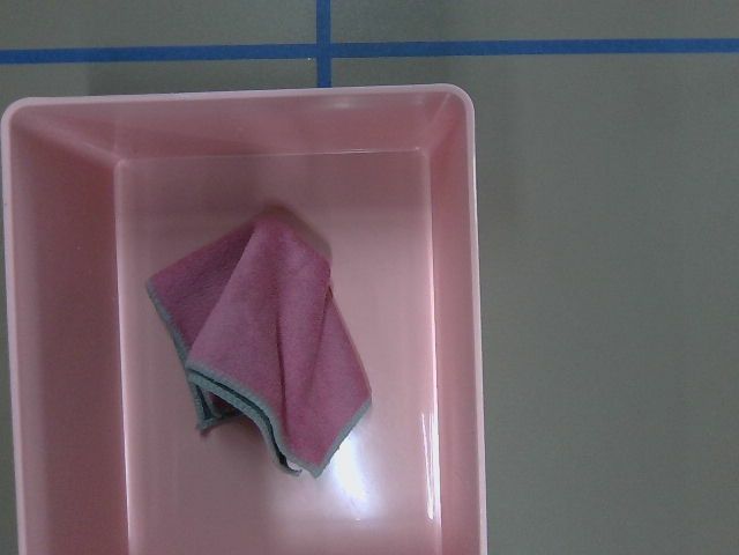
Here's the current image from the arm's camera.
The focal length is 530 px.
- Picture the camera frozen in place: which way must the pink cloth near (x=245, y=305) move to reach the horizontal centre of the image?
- Right.
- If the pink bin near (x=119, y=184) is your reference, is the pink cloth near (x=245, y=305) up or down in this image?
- Down.
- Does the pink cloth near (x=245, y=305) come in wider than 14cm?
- No.
